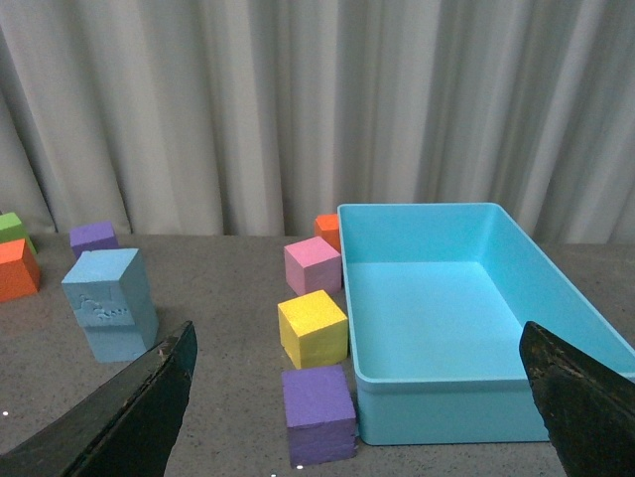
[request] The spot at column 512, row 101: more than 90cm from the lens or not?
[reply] Nope.
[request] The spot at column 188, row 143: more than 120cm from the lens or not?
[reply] Nope.
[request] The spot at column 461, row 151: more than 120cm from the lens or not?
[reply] Nope.
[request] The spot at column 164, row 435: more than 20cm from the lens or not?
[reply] Nope.
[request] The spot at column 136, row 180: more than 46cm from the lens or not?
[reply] Yep.
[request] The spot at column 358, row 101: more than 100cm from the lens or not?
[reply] Nope.
